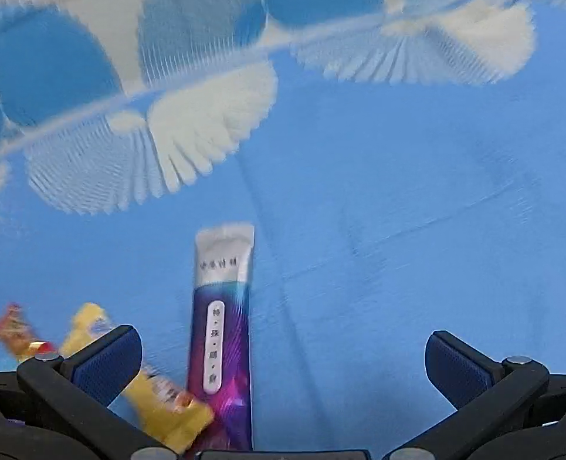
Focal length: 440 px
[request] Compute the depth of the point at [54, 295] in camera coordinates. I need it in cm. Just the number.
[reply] 27.8
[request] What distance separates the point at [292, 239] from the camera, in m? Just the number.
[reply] 0.265
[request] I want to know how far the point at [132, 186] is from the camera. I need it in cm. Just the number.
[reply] 33.6
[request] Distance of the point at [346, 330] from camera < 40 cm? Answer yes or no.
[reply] Yes
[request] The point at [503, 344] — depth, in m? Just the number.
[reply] 0.189
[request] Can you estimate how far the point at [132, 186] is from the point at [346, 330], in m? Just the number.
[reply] 0.211
